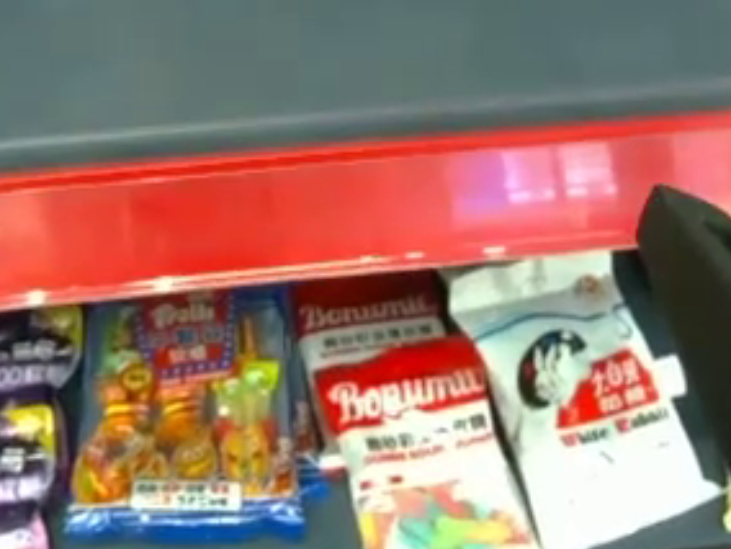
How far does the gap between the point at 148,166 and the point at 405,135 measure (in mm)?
76

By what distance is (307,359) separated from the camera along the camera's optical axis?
0.66m

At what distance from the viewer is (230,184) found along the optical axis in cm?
24.0

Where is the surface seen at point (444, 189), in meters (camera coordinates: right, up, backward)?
(0.022, 0.025, -0.255)

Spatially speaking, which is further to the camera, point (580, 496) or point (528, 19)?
point (580, 496)

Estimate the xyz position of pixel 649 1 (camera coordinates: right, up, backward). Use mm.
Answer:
(97, 94, -303)

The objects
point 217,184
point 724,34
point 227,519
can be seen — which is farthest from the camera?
point 227,519

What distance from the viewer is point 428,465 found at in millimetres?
603

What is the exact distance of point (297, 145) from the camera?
246 millimetres

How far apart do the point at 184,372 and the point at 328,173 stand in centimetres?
41.4

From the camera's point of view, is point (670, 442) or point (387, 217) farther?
point (670, 442)

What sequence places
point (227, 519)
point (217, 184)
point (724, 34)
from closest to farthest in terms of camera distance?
point (217, 184) → point (724, 34) → point (227, 519)

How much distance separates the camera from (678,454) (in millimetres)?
639

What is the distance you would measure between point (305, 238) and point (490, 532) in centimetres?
40.5

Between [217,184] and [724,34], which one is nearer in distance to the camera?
[217,184]

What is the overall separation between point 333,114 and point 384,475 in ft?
1.30

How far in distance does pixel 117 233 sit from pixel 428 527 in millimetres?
413

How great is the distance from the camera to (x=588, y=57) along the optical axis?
0.28m

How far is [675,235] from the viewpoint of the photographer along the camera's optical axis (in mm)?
124

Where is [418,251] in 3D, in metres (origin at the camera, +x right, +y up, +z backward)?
(0.015, 0.007, -0.263)

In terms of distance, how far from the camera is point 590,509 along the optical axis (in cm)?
61.5

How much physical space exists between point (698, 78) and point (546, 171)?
57 millimetres

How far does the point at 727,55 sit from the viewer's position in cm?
28.1
